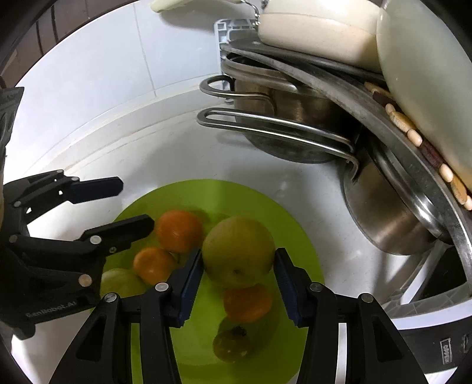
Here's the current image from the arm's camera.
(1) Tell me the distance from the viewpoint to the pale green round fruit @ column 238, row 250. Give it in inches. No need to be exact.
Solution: around 4 in
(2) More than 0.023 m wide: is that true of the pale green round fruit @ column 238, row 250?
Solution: yes
